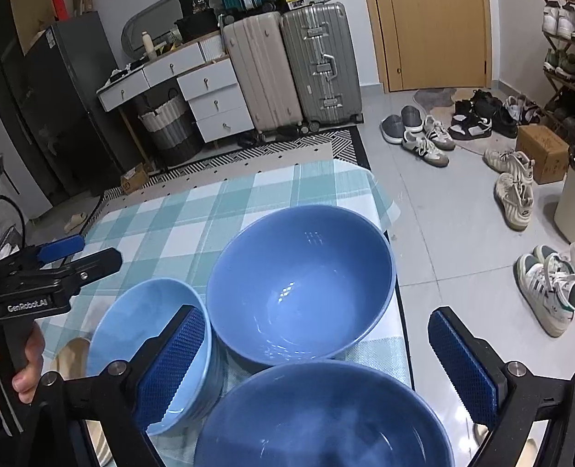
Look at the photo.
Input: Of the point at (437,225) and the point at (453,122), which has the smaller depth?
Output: The point at (437,225).
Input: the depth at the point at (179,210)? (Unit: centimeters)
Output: ~58.5 centimetres.
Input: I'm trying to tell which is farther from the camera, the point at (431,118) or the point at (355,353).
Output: The point at (431,118).
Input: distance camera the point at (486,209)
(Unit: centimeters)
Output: ~96.8 centimetres.
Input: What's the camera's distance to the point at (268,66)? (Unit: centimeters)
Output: ~153.2 centimetres.
